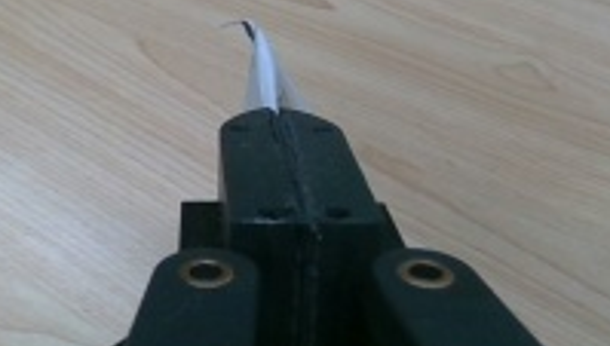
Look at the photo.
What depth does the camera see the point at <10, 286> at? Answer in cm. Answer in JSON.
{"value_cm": 19.4}
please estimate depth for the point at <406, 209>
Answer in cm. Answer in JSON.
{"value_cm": 21.9}
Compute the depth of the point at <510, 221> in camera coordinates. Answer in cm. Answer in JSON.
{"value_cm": 22.0}
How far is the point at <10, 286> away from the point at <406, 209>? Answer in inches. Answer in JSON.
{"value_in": 4.9}
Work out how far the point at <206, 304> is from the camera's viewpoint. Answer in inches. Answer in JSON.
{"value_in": 2.7}
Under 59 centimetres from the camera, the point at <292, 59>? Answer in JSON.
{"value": true}
